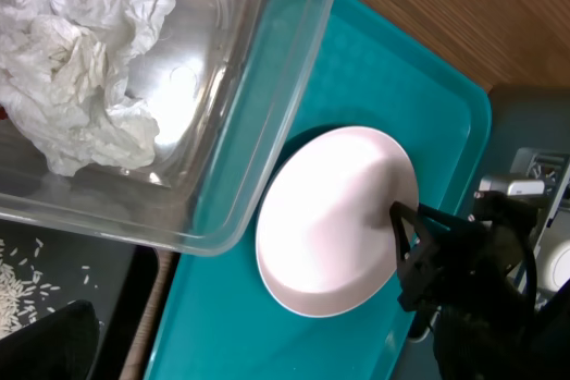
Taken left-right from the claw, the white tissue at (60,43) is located 10 centimetres left.
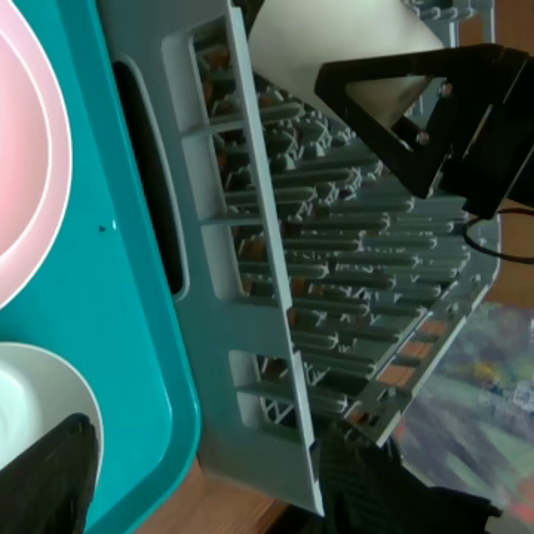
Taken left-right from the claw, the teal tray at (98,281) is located 7 centimetres left.
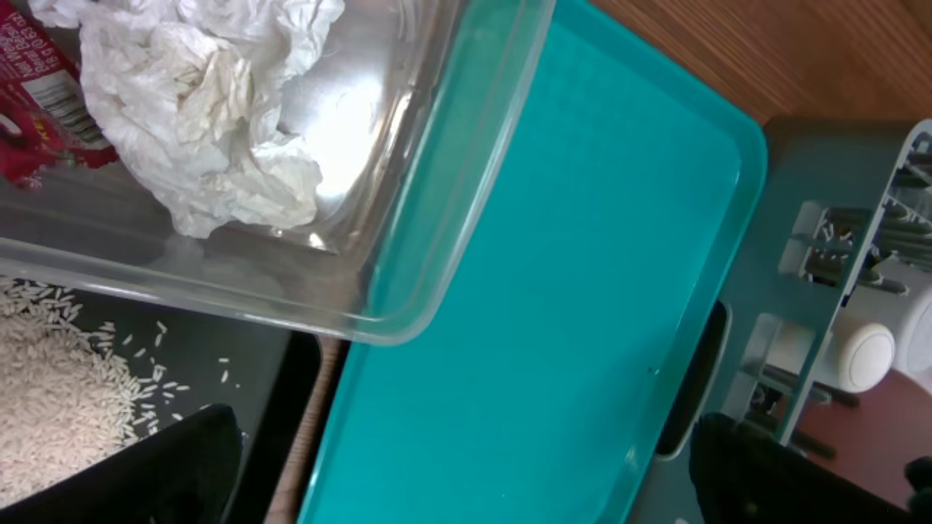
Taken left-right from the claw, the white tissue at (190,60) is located 10 centimetres left.
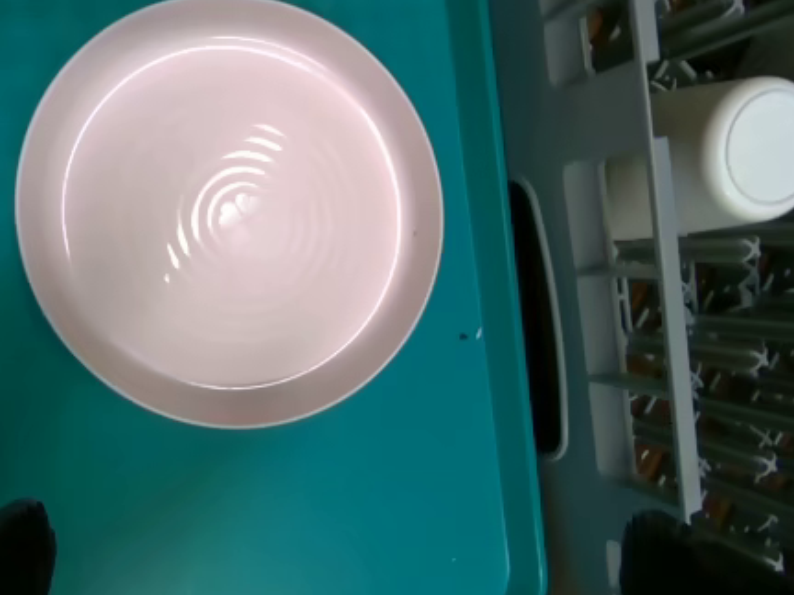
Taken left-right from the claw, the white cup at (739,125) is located 16 centimetres right.
